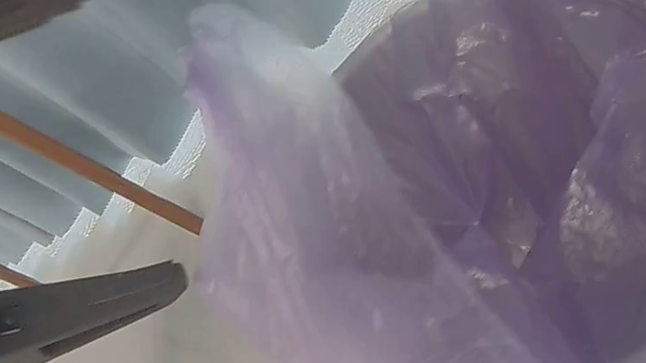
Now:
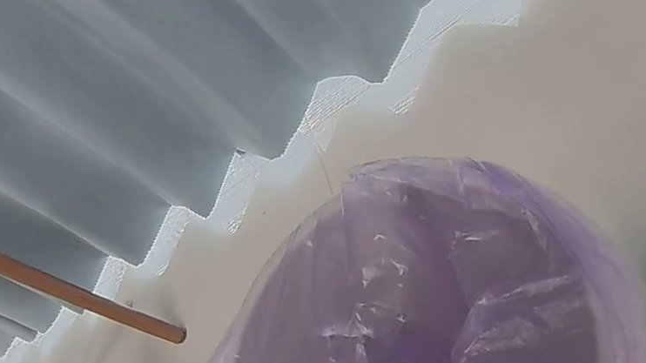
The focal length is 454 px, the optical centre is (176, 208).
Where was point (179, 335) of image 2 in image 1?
[200, 225]
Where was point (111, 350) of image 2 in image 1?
[131, 249]
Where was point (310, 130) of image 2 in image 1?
[355, 17]
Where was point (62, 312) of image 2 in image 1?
[80, 216]
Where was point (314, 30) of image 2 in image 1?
out of view
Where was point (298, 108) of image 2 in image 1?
out of view
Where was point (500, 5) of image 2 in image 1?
out of view
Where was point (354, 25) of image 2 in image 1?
out of view
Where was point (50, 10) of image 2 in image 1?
out of view
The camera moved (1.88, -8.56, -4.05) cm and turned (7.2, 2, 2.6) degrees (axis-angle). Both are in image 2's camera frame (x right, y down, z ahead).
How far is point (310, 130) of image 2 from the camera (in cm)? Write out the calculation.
Same point in image 1: (355, 17)
Lens distortion: too large to triangulate
Depth ≈ 67.3 cm
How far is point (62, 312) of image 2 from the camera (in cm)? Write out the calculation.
Same point in image 1: (80, 216)
Lens distortion: small
Without the rotation = (80, 216) rotated by (-7.2, -2, -2.6) degrees = (64, 279)
Shift in y = 279 − 312 = -33 px
Pixels from centre = 279 − 208 = 71 px
Depth = (focal length × move down − pixels from centre × move ahead) / shift = (454 × (-8.56) − 71 × (-4.05)) / (-33) = (-3886.24 − (-287.55)) / (-33) = -3598.69 / (-33) = 109.1 cm
